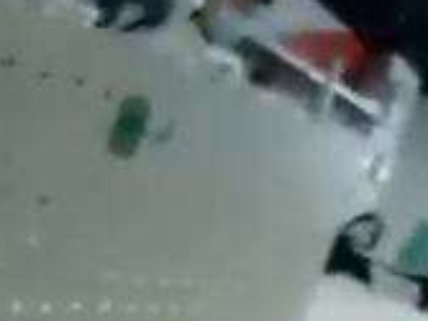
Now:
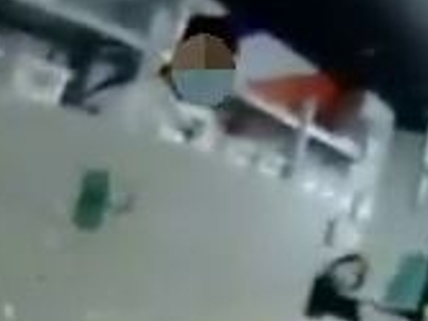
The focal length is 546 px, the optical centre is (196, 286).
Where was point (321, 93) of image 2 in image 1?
[349, 53]
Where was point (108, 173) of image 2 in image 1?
[149, 100]
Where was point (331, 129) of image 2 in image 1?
[357, 89]
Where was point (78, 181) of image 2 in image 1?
[117, 105]
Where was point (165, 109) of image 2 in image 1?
[194, 53]
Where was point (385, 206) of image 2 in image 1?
[405, 170]
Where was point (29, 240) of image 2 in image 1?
[61, 165]
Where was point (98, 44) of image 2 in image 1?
out of view
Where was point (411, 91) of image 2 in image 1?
out of view
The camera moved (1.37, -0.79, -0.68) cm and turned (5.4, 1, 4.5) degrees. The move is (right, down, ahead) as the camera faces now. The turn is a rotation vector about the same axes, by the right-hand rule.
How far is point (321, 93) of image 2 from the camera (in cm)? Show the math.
Match in image 1: (349, 53)
Lens distortion: too large to triangulate
Depth by eye: about 441.4 cm
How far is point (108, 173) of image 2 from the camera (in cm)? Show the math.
Match in image 1: (149, 100)
Lens distortion: too large to triangulate
Depth by eye: about 38.5 cm
